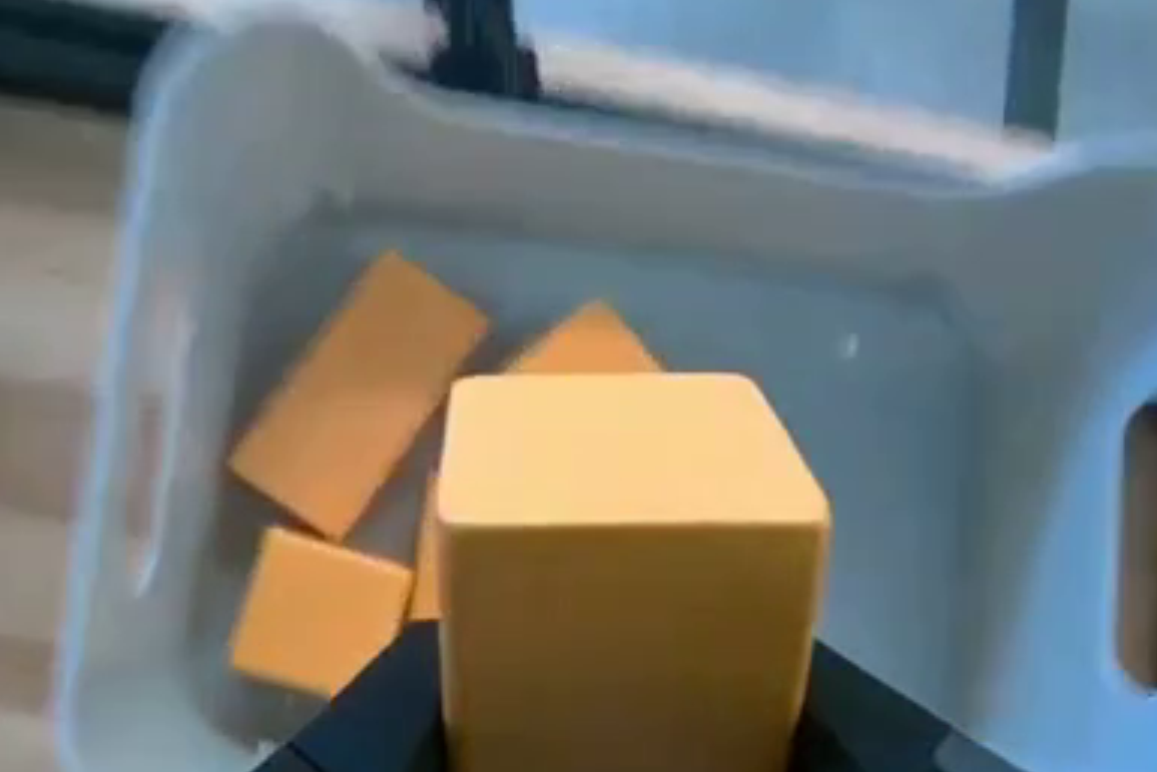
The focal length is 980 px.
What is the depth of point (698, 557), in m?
0.072
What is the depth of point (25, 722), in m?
0.226
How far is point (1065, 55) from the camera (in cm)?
121.7
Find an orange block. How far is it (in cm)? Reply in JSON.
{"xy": [365, 386], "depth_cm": 22.1}
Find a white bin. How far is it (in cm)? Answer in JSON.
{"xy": [960, 322], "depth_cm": 24.6}
